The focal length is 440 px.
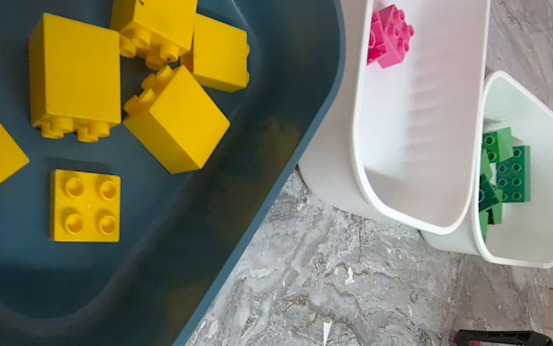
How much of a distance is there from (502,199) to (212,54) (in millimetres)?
444

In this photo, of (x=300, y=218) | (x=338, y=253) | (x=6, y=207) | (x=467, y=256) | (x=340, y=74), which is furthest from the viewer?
(x=467, y=256)

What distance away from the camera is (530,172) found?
56.7 centimetres

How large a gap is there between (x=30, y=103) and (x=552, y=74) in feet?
2.536

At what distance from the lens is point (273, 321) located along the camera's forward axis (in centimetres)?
30.1

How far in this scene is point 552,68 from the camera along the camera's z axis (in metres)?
0.738

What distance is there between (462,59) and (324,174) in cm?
19.0

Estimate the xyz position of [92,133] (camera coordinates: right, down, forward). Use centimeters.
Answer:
(-8.5, -1.5, 20.1)

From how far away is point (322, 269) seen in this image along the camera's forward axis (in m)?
0.339

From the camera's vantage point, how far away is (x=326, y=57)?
26.8 centimetres

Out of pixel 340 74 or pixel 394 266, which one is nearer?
pixel 340 74

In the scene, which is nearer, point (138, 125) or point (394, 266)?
point (138, 125)

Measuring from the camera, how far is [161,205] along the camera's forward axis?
245 mm

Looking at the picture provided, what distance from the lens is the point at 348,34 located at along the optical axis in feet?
0.960

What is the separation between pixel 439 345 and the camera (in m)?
0.456

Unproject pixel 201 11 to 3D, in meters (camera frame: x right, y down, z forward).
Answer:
(-0.046, -0.088, 0.276)

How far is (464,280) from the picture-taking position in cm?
50.3

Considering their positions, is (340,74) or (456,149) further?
(456,149)

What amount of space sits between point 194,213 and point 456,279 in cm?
36.4

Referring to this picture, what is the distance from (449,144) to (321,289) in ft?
0.548

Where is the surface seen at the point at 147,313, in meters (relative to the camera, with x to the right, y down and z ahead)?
(-0.062, 0.064, 0.201)

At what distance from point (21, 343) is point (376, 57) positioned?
302 mm

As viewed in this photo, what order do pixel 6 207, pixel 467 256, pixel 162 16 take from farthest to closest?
pixel 467 256 > pixel 162 16 > pixel 6 207
